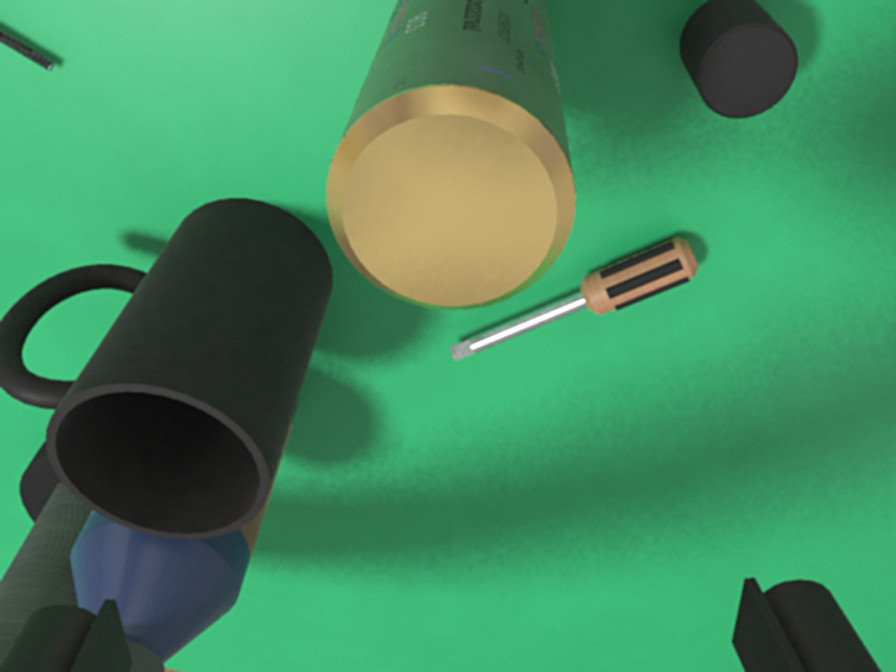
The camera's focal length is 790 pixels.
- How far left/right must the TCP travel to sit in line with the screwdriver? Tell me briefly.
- Probably 7.0 centimetres to the right.
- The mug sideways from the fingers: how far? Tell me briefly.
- Something like 7.1 centimetres to the left.
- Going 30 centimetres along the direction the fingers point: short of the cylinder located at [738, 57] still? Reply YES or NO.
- NO.
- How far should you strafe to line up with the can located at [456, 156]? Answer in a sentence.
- That's 0.6 centimetres to the right.
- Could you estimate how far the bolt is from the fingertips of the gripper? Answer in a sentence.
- It measures 25.6 centimetres.
